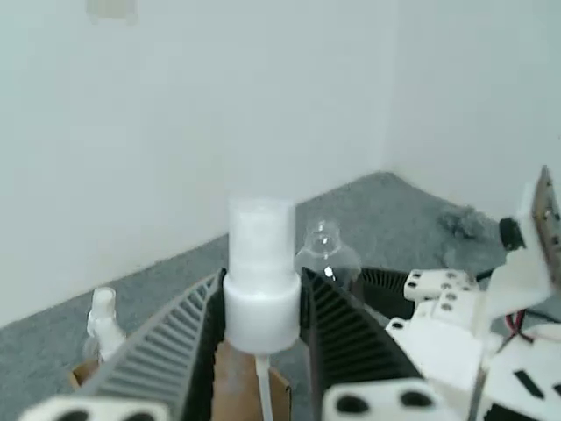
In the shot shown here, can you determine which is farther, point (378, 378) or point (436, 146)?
point (436, 146)

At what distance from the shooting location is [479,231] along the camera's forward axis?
1.977ft

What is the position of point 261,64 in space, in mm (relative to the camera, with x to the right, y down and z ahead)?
(-14, -197, 542)

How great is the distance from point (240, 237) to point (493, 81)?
62.1 centimetres

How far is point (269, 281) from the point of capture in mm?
114

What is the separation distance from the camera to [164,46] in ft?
1.483

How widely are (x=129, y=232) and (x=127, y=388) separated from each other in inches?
20.27

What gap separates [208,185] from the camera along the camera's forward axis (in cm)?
59.8

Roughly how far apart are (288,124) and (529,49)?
34.8 centimetres

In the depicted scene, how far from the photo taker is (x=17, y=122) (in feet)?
1.333

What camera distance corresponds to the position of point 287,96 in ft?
1.961

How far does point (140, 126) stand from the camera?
0.491 meters

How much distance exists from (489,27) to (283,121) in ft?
1.045

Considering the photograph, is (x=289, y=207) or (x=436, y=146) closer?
(x=289, y=207)

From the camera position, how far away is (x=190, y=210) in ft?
1.980

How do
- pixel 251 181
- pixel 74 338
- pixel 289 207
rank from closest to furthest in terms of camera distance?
pixel 289 207
pixel 74 338
pixel 251 181

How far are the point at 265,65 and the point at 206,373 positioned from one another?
510 millimetres

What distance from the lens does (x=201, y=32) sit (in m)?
0.468

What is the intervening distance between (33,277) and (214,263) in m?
0.230

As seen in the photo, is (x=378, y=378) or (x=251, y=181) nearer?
(x=378, y=378)

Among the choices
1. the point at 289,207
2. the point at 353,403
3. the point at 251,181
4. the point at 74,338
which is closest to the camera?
the point at 353,403

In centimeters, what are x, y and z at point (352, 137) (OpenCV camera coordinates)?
(15.1, -13.3, 74.1)

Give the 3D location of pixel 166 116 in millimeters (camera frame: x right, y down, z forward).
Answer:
(-134, -117, 503)
